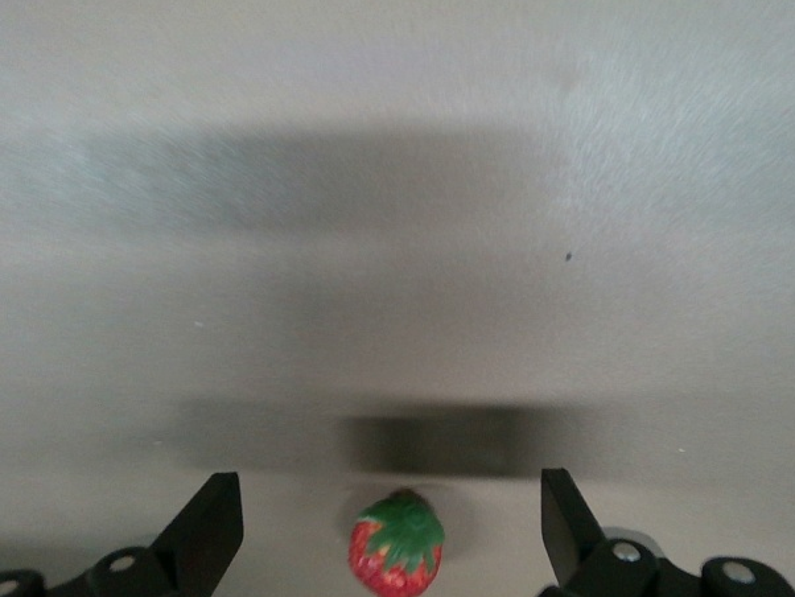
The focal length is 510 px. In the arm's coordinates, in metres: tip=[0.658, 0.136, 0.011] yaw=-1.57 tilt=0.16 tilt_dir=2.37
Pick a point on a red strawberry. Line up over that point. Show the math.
Red strawberry: at (398, 534)
Where the gripper would land: (400, 454)
Offset right in the image ≈ 0.001 m
Offset up in the image ≈ -0.019 m
Image right, in the arm's axes = (cos(yaw), sin(yaw)) = (cos(-1.57), sin(-1.57)) = (0.001, -1.000)
Image up, in the arm's axes = (-sin(yaw), cos(yaw)) = (1.000, 0.001)
Move = offset right · image right + offset up · image up = 0.001 · (0.001, -1.000) + (-0.019) · (1.000, 0.001) = (-0.019, -0.001) m
Goal = tip + move = (0.658, 0.136) + (-0.019, -0.001) = (0.639, 0.135) m
Length of the move = √((-0.019)² + (-0.001)²) = 0.019 m
Already lined up (within 0.02 m)? 0.019 < 0.02, so yes
